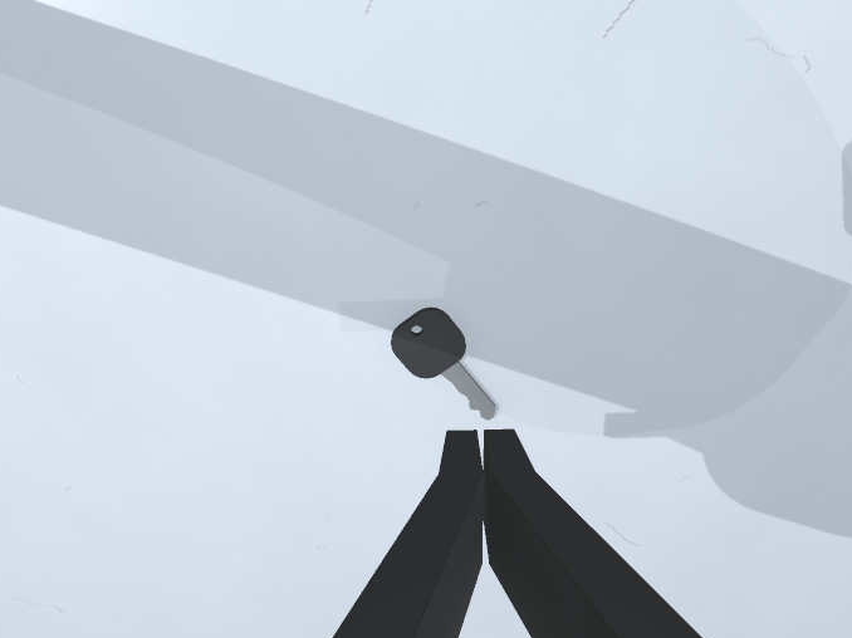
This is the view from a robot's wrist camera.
sideways and vertical correction to aim the gripper at the point at (589, 117) (centimeters)? Use a full sentence. Answer: Centering the claw on the point at (589, 117) means moving it 3.9 centimetres to the right and 6.7 centimetres up.
How much does the wrist need to advance for the fingertips to be even with the key at pixel (439, 354) (centimeters)? Use a full sentence. Answer: In the gripper's forward direction, the gap from the tips to the key at pixel (439, 354) measures 9.0 centimetres.
Does the point at (772, 344) lie on the left-hand or right-hand side of the gripper? Use a full sentence. Answer: Compared with the jaws, the point at (772, 344) is off to the right.
The point at (256, 433) on the left side of the tool? Answer: Yep
How far do I need to slide sideways to line up with the key at pixel (439, 354) (centimeters)? Use a full sentence. Answer: The TCP must translate sideways to align with the key at pixel (439, 354), by 0.7 centimetres to the left.
Robot self-check: advance 5 centimetres in gripper direction; still short of the point at (256, 433)? Answer: Yep
I want to know how far the point at (589, 117) is from the camera. In centimeters, please. Use a full sentence. Answer: In camera coordinates, the point at (589, 117) has a depth of 19.7 centimetres.
